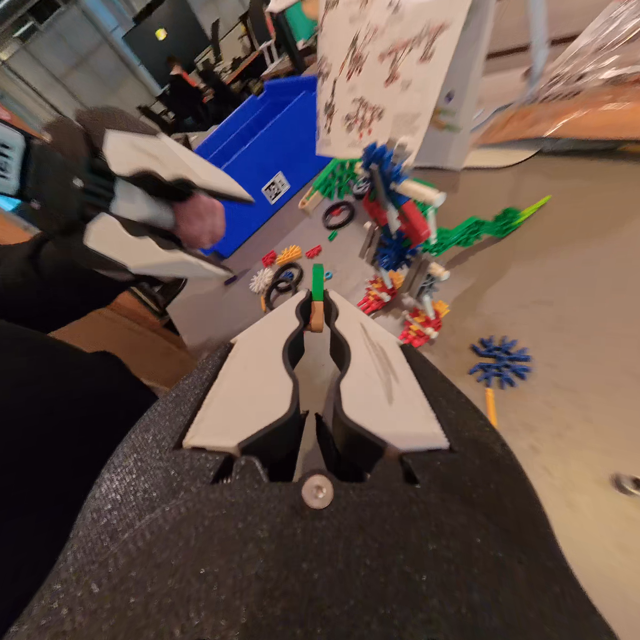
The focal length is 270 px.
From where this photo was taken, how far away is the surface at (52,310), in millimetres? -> ~312 millimetres
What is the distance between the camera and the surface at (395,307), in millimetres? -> ~251 millimetres
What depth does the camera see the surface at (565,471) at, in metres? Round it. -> ~0.15 metres
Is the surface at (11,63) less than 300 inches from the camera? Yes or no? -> Yes
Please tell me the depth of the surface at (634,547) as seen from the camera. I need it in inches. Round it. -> ~5 inches
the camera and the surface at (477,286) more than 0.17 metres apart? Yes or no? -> Yes
